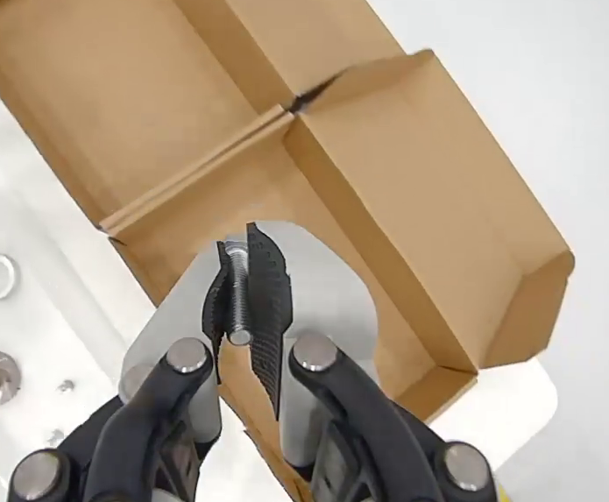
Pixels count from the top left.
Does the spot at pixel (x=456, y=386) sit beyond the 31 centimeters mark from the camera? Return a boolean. True
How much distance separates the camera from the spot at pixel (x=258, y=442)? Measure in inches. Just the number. 15.2
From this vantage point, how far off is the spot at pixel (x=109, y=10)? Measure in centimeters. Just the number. 44.4
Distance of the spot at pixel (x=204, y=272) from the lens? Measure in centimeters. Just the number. 11.3
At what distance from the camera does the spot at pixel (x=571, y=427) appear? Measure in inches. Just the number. 51.8
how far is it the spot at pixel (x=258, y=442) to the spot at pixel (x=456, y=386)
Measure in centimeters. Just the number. 20.2
